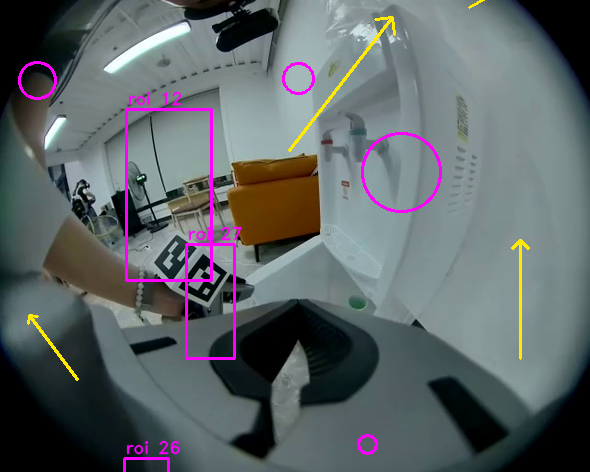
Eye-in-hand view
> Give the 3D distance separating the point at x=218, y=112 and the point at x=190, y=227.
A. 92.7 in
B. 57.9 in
A. 92.7 in
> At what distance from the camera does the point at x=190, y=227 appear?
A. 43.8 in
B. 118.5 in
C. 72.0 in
C. 72.0 in
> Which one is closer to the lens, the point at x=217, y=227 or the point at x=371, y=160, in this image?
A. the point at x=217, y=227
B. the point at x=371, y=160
B. the point at x=371, y=160
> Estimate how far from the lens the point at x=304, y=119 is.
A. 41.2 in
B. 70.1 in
A. 41.2 in
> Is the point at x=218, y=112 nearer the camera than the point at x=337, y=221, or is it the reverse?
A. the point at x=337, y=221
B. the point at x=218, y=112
A. the point at x=337, y=221
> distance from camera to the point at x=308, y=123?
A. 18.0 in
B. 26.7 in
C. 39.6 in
C. 39.6 in
